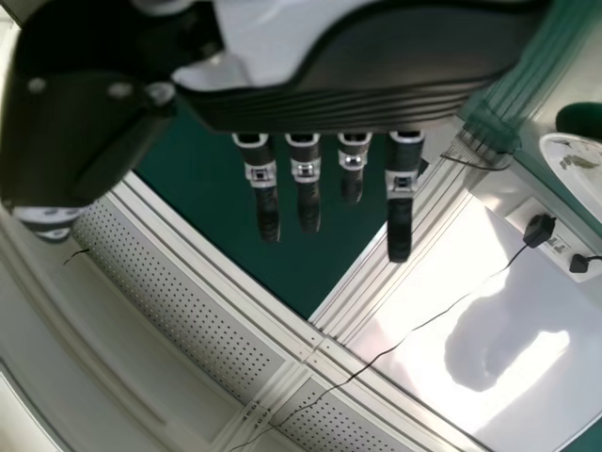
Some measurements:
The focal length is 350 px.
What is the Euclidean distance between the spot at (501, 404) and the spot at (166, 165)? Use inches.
43.2 inches
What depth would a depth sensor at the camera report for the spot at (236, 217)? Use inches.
34.4 inches
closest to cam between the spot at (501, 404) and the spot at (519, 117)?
The spot at (519, 117)
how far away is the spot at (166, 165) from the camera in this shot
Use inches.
35.3 inches
